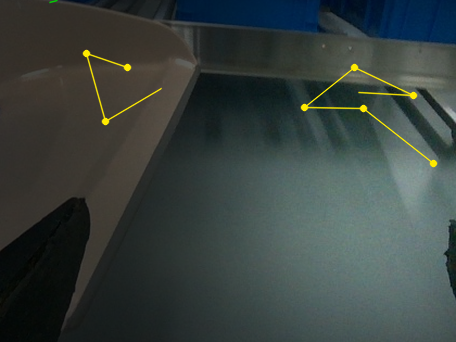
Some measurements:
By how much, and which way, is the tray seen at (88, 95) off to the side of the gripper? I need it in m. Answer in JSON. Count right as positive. {"right_m": -0.100}
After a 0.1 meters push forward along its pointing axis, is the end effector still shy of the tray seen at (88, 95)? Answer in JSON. {"answer": true}
